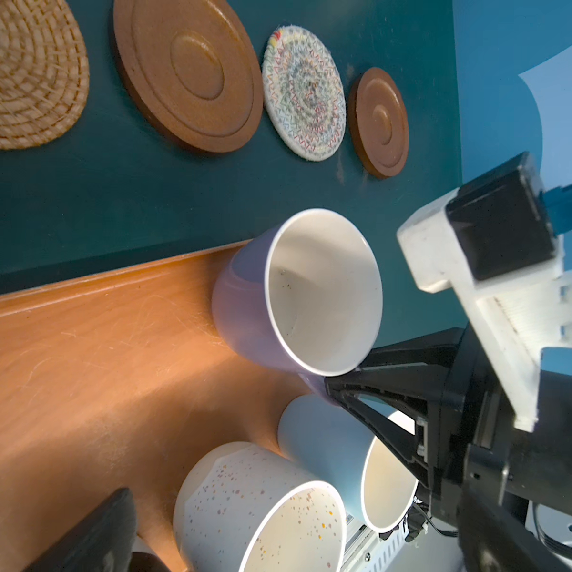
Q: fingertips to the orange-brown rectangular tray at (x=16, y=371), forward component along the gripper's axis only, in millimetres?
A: 80 mm
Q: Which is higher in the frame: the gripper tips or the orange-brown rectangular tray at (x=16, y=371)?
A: the orange-brown rectangular tray at (x=16, y=371)
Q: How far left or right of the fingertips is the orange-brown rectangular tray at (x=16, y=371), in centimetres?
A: left by 14.7 cm
